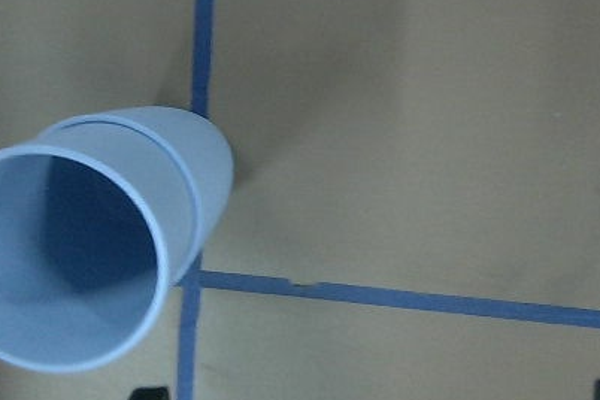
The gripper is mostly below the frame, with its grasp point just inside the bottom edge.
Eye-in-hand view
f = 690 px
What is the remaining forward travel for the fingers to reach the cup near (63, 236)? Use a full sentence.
The fingertips would draw even with the cup near (63, 236) after a forward move of 13.3 centimeters.

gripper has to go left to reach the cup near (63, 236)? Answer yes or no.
yes

